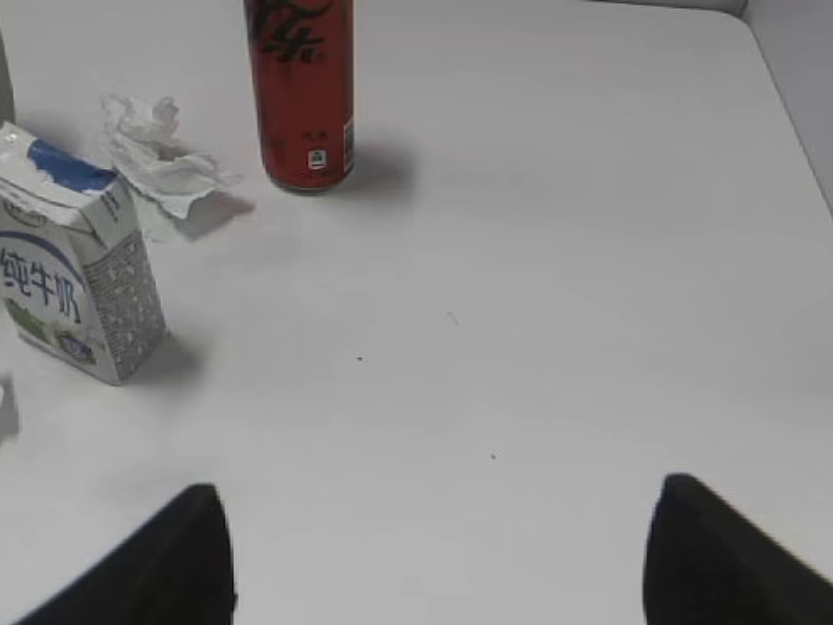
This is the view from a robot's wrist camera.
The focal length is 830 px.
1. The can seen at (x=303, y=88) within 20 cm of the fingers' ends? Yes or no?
no
